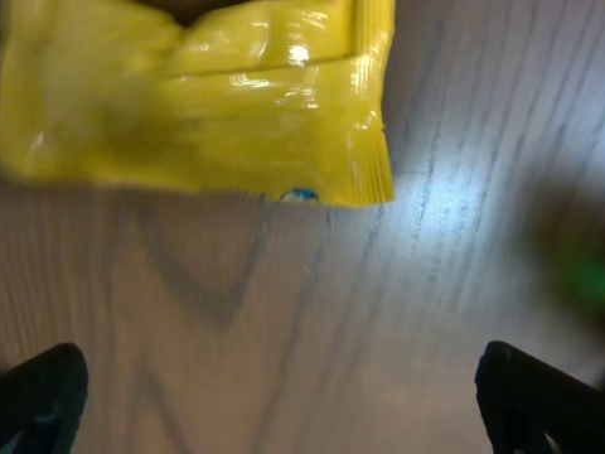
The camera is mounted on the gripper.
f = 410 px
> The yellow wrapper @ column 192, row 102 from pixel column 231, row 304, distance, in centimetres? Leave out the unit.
8.8
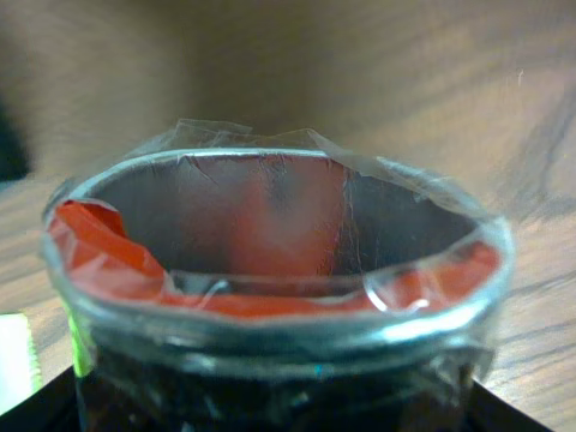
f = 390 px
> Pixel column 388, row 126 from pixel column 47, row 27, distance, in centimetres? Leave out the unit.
13.2
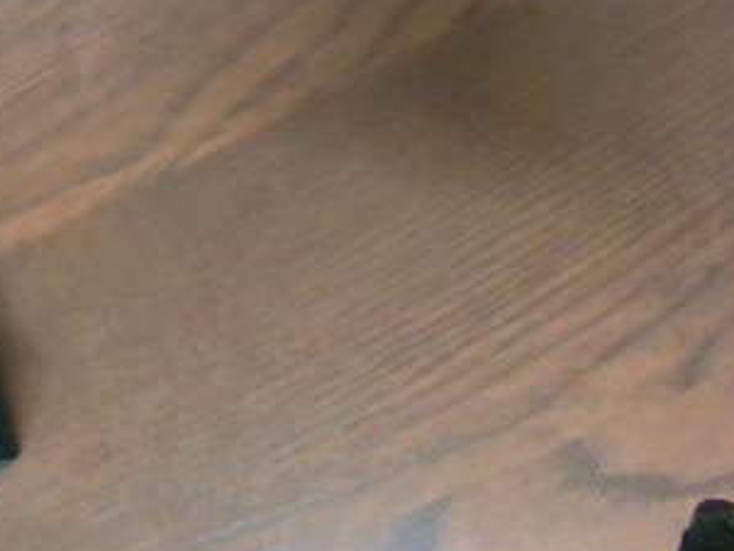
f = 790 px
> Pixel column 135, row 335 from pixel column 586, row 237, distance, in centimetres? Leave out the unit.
19.8
